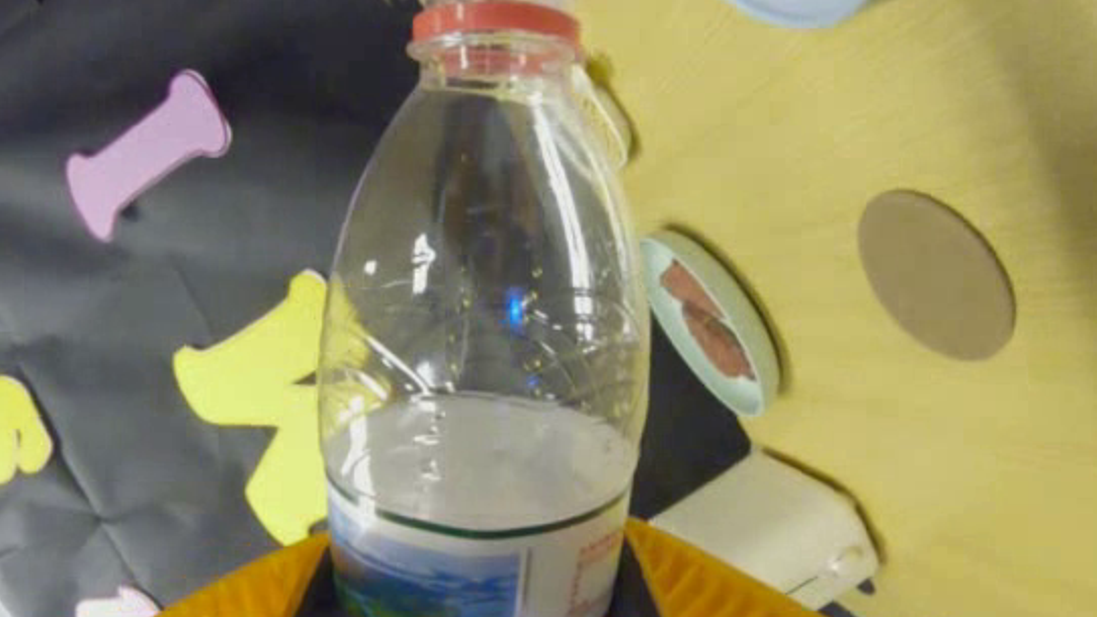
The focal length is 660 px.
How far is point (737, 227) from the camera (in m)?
0.581
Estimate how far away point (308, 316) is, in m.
0.814
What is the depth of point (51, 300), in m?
0.876
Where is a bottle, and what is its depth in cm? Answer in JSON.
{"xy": [486, 342], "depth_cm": 9.9}
